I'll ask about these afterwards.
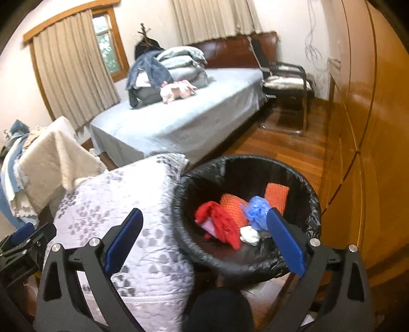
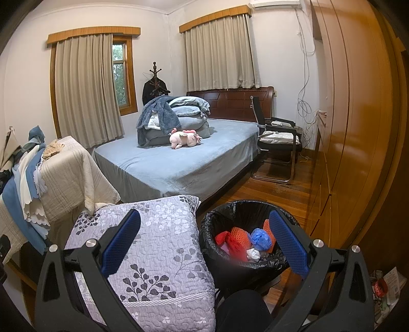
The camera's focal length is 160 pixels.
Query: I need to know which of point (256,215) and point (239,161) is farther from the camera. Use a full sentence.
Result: From the camera's viewpoint, the farther of point (256,215) and point (239,161) is point (239,161).
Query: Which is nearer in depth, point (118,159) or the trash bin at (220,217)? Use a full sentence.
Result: Of point (118,159) and the trash bin at (220,217), the shallower in depth is the trash bin at (220,217).
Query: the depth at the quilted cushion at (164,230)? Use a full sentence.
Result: From where the picture was taken, the quilted cushion at (164,230) is about 0.541 meters away.
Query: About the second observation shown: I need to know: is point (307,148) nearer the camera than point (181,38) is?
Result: Yes.
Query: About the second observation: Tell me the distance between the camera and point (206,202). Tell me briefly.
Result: The depth of point (206,202) is 1.330 meters.
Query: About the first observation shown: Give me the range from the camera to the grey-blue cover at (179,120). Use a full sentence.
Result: In camera coordinates, the grey-blue cover at (179,120) has a depth of 0.904 meters.
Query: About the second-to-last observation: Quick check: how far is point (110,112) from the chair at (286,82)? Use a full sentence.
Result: The distance separating point (110,112) and the chair at (286,82) is roughly 2.005 meters.
